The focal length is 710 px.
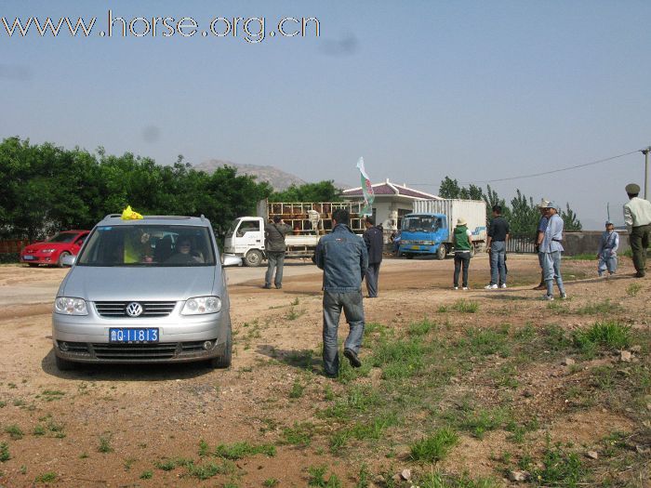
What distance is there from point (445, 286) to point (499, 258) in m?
2.43

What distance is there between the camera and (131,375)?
7.77 m

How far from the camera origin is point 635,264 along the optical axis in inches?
538

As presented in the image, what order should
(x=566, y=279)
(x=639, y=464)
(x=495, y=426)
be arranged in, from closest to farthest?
(x=639, y=464)
(x=495, y=426)
(x=566, y=279)

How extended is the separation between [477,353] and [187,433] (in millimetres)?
3805

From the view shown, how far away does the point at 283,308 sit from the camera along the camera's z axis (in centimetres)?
1223

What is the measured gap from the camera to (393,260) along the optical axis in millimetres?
32656

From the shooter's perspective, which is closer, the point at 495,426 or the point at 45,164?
the point at 495,426

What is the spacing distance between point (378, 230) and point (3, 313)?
751cm

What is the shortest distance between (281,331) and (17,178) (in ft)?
76.4

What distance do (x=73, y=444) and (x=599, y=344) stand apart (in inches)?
217

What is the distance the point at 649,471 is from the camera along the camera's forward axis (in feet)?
15.3

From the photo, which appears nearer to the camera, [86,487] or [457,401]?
[86,487]

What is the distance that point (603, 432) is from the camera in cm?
557

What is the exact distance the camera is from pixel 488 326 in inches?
373

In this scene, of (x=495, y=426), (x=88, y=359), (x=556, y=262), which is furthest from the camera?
(x=556, y=262)

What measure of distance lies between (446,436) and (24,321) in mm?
8763

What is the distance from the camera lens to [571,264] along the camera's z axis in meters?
25.2

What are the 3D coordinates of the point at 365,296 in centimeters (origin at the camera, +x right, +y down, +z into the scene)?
(78, 103, 1382)

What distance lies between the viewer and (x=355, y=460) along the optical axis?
5.34 m

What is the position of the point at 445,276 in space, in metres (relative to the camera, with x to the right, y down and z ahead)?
(3.65, 1.00, 21.78)

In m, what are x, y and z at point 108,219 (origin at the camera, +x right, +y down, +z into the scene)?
(-2.82, -0.31, 9.25)

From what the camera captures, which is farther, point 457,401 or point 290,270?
point 290,270
